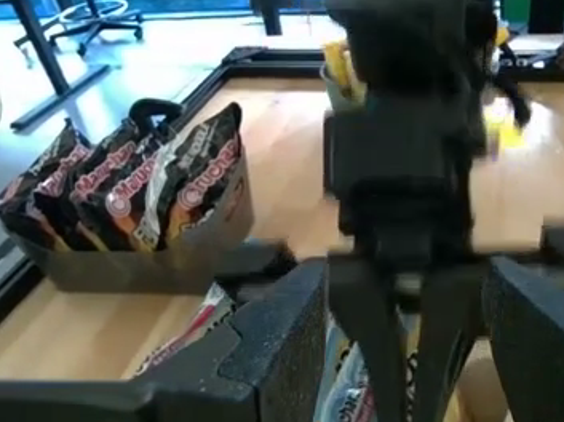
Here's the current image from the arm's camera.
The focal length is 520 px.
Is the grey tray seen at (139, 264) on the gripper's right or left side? Left
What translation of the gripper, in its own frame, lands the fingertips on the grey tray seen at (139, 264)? Left: 20.3 centimetres; down: 16.6 centimetres; forward: 30.7 centimetres
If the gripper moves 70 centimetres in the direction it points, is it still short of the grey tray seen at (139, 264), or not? No
